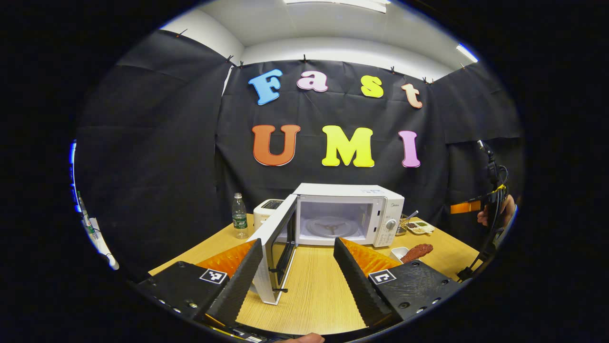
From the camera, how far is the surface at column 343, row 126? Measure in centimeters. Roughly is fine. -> 90 cm
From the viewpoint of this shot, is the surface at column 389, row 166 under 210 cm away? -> yes
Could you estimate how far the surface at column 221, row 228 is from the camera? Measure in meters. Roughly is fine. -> 0.88 m
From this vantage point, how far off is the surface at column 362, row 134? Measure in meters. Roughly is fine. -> 0.89 m
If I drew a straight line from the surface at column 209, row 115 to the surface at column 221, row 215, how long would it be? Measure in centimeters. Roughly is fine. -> 76 cm
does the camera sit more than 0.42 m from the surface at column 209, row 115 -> yes
